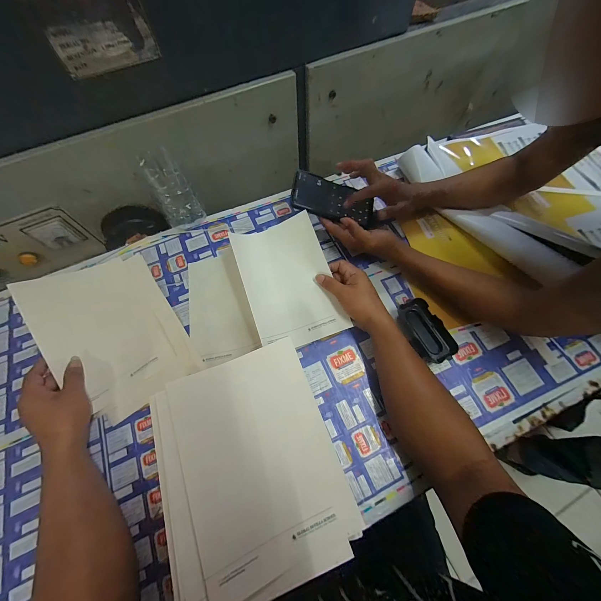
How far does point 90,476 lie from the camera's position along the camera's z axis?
32.7 centimetres

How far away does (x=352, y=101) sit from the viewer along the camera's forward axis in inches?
22.63

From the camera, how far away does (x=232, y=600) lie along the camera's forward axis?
9.27 inches

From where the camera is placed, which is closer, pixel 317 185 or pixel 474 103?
pixel 317 185

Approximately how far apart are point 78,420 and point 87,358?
0.325 ft

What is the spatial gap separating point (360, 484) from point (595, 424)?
4.364 ft

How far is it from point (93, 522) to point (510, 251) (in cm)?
75.7

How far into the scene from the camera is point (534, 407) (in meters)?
0.398

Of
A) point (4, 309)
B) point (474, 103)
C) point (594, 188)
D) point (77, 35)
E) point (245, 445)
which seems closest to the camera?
point (245, 445)

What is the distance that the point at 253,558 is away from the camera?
25.0 cm

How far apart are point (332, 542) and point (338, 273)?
1.128 ft

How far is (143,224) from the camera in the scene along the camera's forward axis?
21.53 inches

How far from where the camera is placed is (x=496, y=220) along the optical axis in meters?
0.521

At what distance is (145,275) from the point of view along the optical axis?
0.473 metres

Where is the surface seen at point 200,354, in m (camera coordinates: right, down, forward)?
(-0.169, 0.092, 0.431)

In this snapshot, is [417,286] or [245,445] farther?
[417,286]

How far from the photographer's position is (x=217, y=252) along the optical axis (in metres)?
0.510

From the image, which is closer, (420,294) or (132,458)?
(132,458)

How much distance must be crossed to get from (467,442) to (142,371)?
477mm

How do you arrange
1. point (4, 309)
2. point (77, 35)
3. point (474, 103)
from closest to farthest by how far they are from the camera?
point (77, 35), point (4, 309), point (474, 103)

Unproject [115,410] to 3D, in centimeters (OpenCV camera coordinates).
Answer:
(-28.6, 17.1, 39.3)

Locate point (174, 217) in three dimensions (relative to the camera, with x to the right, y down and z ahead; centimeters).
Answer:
(-25.2, -16.7, 50.9)

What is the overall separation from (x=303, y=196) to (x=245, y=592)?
1.733ft
